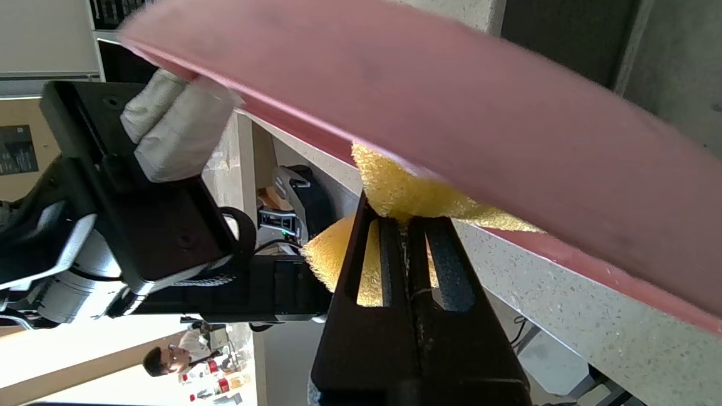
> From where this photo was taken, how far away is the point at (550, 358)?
I'd say 1080 millimetres.
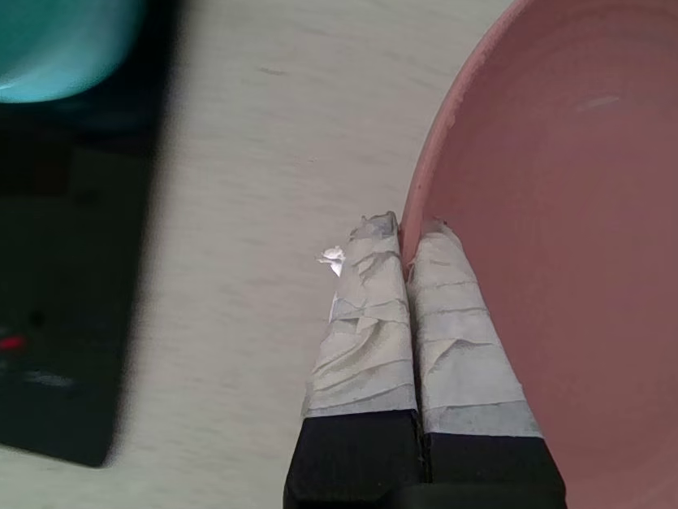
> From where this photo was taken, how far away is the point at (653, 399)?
I'd say 185 millimetres.
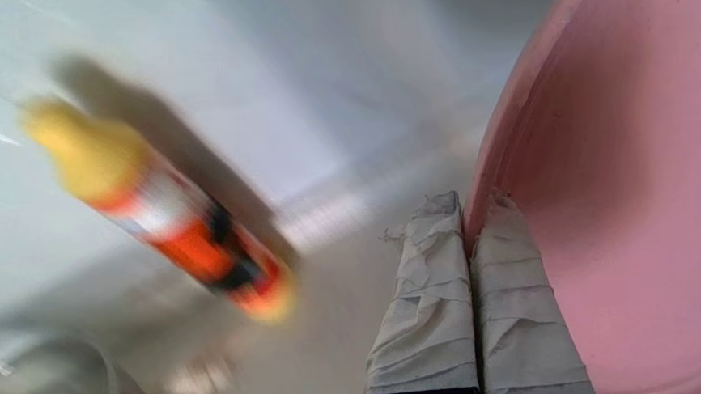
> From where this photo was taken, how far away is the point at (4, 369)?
I'd say 540 millimetres.
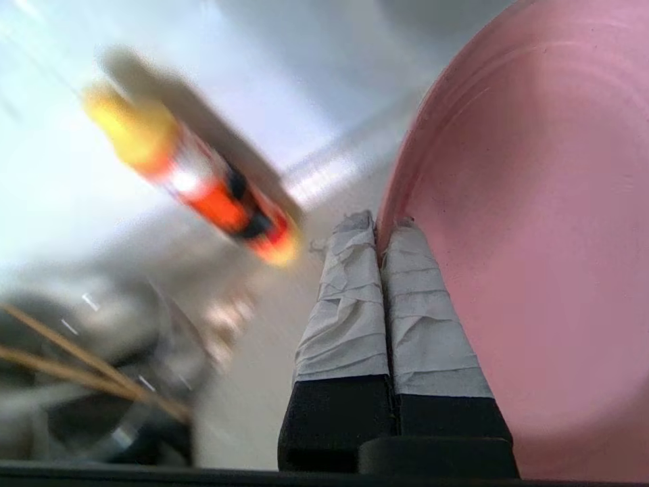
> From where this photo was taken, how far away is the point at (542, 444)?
I'd say 175 millimetres.
